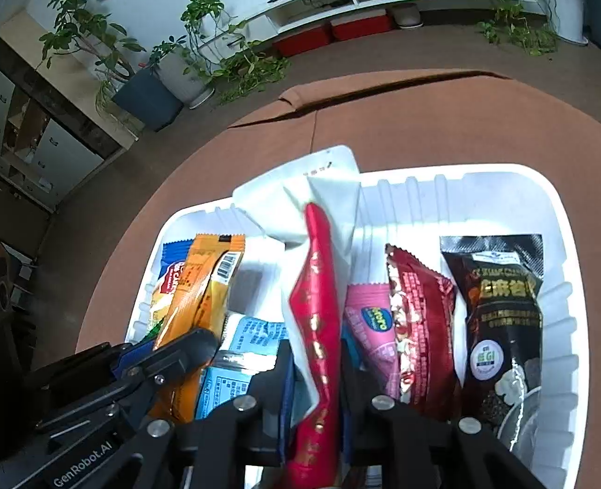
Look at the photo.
How distant is the tray at x=558, y=252 from the black packet at x=504, y=318?
Options: 4.3cm | 3.0cm
4.3cm

I need to know if the pink packet at x=373, y=327 is closer than 20cm to the camera.
Options: Yes | No
Yes

Work out how far the spot at x=140, y=188 is from the camera's viewpoint.
Options: 93.4cm | 157.7cm
157.7cm

The black packet at x=504, y=318 — depth?
Options: 8.3cm | 1.8cm | 3.9cm
8.3cm

What distance separates the spot at x=215, y=142 from the camera?
Options: 92.3cm | 31.1cm | 53.5cm
31.1cm

Does the camera see the tray at x=558, y=252 from a shorter distance than the spot at x=495, y=198?
Options: Yes | No
Yes

Depth to the dark red packet at x=425, y=327, please.
Options: 4.3cm | 2.0cm | 0.9cm | 9.5cm
9.5cm

